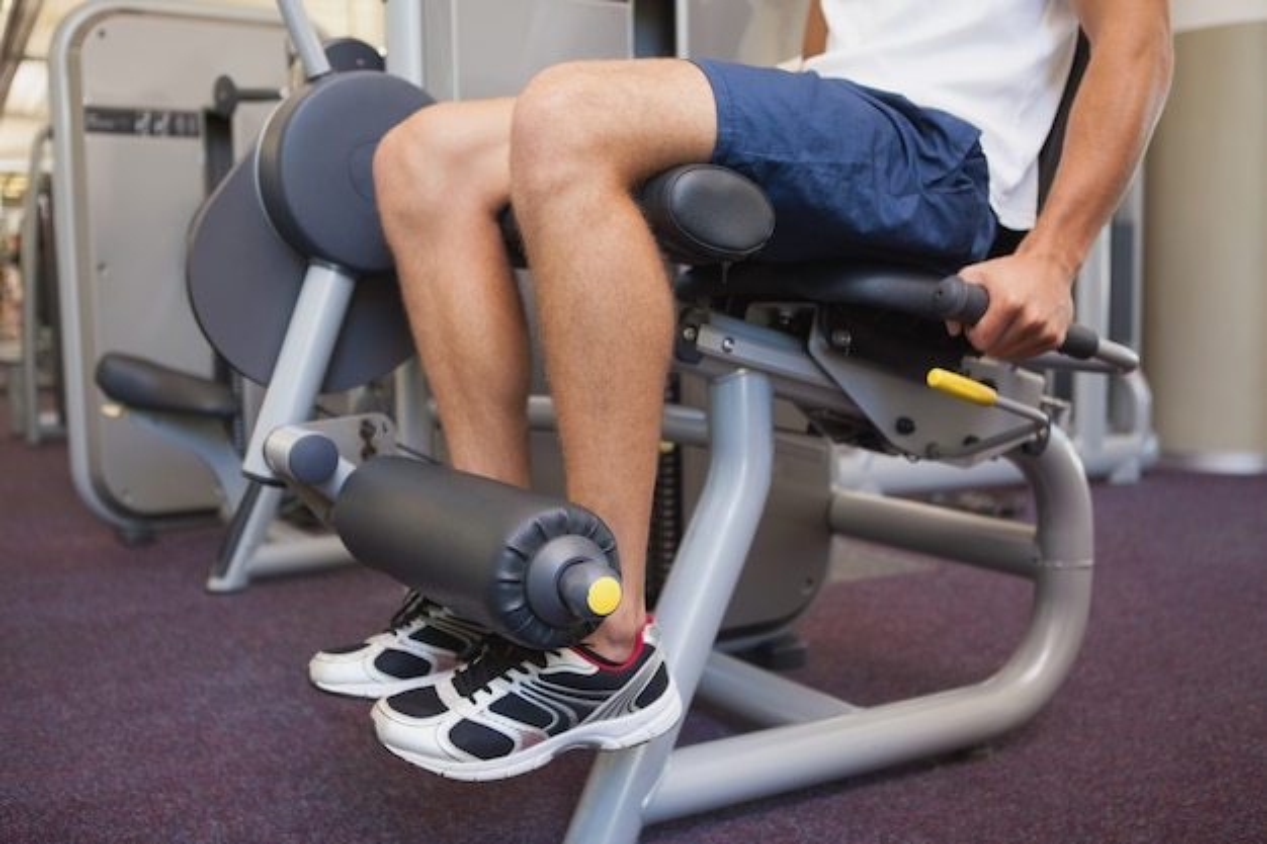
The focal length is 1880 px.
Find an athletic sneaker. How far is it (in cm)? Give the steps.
Position in the image: (531, 711)
Edge pixels: (377, 731), (672, 687)
Size in the image = √((672 - 377)² + (731 - 687)²) = 298 px
Real size ≈ 27.9 cm
Depth = focal length × real size / size in the image = 1880 × 27.9 / 298 = 176.0 cm
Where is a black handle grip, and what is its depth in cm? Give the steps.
Position in the image: (976, 304)
Edge pixels: (934, 292), (1097, 349)
Size in the image = √((1097 - 934)² + (349 - 292)²) = 173 px
Real size ≈ 17.0 cm
Depth = focal length × real size / size in the image = 1880 × 17.0 / 173 = 184.7 cm
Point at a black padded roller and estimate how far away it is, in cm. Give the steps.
Position in the image: (482, 549)
Edge pixels: (341, 492), (618, 602)
Size in the image = √((618 - 341)² + (602 - 492)²) = 298 px
Real size ≈ 26.7 cm
Depth = focal length × real size / size in the image = 1880 × 26.7 / 298 = 168.4 cm
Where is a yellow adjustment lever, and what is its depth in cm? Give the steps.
Position in the image: (962, 387)
Edge pixels: (930, 375), (996, 401)
Size in the image = √((996 - 930)² + (401 - 375)²) = 71 px
Real size ≈ 7.3 cm
Depth = focal length × real size / size in the image = 1880 × 7.3 / 71 = 193.3 cm
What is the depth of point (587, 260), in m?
1.761
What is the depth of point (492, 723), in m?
1.733
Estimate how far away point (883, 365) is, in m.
2.101
